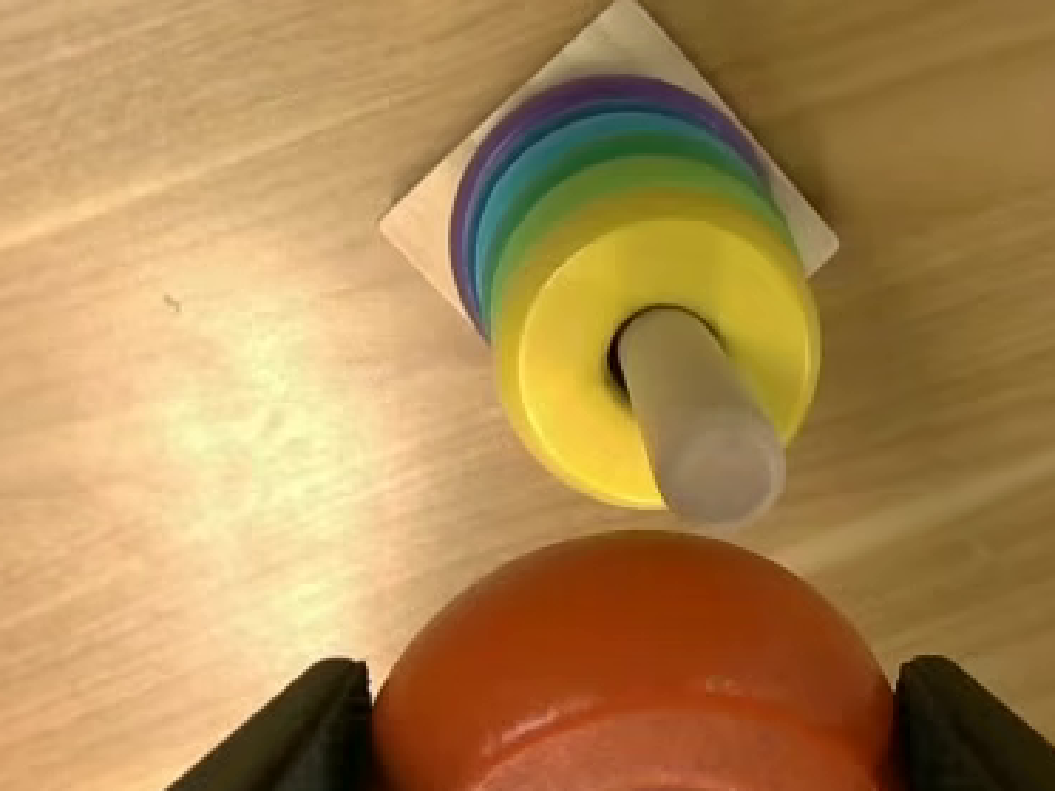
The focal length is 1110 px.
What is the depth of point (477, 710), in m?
0.076
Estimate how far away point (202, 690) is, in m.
0.320
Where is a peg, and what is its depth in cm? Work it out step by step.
Position in the image: (699, 426)
Opposite edges: (646, 439), (752, 392)
Size in the image = sqrt((752 - 646)**2 + (439 - 392)**2) = 116 px
True size ~ 1.3 cm
Distance = focal length * true size / size in the image = 1110 * 1.3 / 116 = 12.4 cm
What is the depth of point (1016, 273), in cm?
31.0
